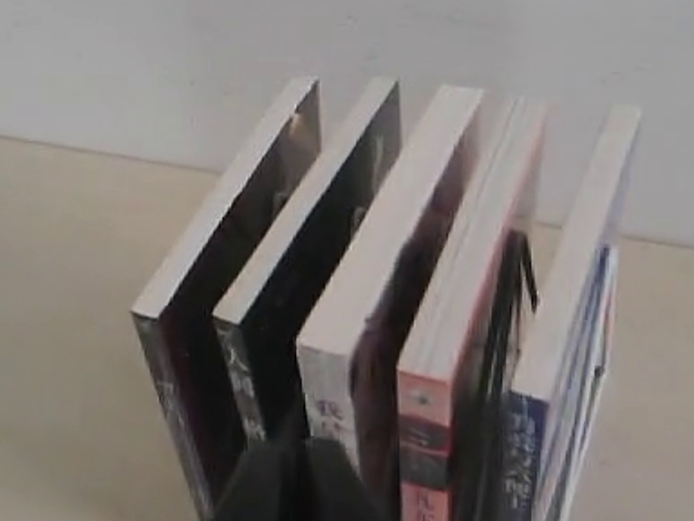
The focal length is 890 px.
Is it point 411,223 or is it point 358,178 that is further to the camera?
point 358,178

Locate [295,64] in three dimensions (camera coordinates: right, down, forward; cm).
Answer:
(-3.4, -13.0, 59.1)

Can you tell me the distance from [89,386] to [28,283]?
118 millimetres

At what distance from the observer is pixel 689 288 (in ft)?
1.831

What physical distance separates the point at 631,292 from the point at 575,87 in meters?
0.131

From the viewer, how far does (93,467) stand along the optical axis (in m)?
0.504

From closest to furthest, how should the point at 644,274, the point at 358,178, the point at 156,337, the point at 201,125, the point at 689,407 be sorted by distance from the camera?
the point at 156,337 → the point at 358,178 → the point at 689,407 → the point at 644,274 → the point at 201,125

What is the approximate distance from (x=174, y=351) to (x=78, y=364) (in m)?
0.276

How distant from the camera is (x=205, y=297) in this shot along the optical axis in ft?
1.052

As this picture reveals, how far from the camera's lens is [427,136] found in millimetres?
353

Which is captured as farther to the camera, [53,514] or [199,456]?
[53,514]

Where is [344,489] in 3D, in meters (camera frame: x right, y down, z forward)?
(0.000, 0.026, 0.101)

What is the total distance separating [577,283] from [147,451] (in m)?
0.307

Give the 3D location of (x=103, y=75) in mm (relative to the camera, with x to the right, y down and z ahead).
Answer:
(-182, -139, 661)

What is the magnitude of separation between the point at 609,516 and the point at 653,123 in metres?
0.224

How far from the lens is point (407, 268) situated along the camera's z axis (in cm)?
31.8

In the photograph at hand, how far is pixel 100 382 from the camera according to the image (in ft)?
1.799

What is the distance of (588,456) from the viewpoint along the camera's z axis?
48.1cm

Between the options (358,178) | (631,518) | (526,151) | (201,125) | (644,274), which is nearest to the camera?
(526,151)

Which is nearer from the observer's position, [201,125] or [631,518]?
[631,518]

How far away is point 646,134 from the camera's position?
1.755 feet

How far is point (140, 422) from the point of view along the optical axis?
524mm
